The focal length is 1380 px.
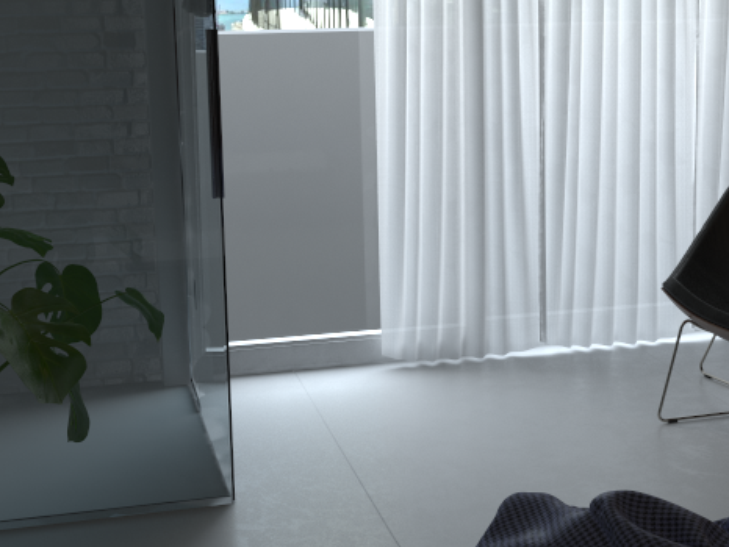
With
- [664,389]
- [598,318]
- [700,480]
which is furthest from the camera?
[598,318]

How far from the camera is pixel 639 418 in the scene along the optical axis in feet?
14.3

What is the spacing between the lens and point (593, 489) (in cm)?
379

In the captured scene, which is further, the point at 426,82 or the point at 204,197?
the point at 426,82

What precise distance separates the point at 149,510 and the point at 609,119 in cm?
227

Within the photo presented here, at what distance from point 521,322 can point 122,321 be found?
1.88 m

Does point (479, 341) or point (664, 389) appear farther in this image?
point (479, 341)

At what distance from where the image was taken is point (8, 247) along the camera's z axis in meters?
3.53

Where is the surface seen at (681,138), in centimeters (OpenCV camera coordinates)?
(118, -51, 509)

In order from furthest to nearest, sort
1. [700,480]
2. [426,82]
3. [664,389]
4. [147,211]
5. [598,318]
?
[598,318]
[426,82]
[664,389]
[700,480]
[147,211]

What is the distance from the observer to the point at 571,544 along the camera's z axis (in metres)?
1.96

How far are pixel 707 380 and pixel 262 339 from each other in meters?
1.59

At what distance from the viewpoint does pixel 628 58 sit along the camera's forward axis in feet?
16.3

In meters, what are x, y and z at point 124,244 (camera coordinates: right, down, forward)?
(-0.61, -0.08, 3.59)

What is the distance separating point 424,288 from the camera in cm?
500

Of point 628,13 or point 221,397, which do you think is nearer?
point 221,397

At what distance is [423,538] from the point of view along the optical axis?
3.51 m

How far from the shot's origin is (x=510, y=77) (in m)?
4.88

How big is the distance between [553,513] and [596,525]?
0.12 m

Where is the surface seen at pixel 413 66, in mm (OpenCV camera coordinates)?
(173, -726, 4809)

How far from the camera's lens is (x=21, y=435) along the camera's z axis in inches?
143

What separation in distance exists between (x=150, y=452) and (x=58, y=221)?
66 centimetres

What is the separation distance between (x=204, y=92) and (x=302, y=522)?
1.14m
